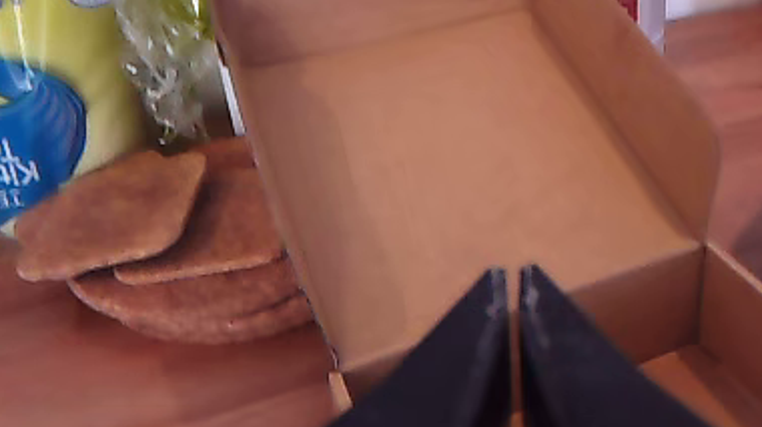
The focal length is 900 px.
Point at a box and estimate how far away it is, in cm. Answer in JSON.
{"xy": [456, 107], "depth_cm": 51.0}
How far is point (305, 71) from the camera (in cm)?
51.8
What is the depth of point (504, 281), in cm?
12.9
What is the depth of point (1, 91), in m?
0.588
